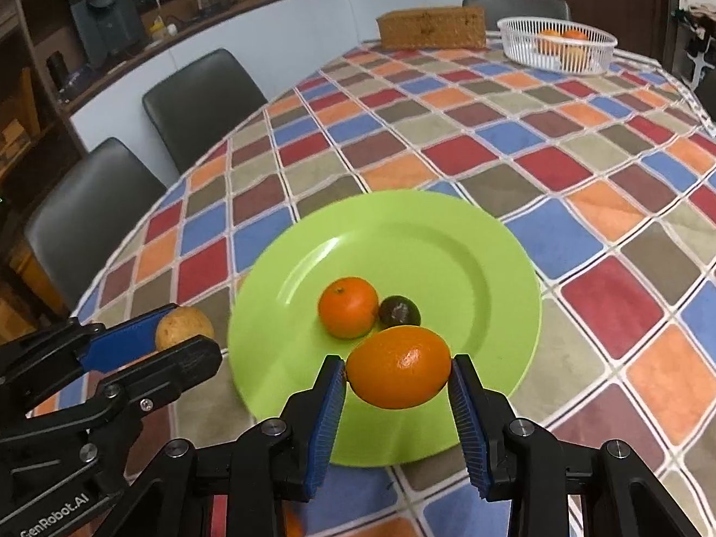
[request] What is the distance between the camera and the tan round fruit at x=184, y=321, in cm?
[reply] 12.3
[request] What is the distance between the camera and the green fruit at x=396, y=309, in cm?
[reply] 20.5
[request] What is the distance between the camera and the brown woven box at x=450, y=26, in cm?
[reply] 61.1
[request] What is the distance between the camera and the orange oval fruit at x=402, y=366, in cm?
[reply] 10.8
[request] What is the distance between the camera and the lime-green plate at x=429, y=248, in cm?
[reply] 26.0
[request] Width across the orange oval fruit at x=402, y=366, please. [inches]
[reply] 1.5
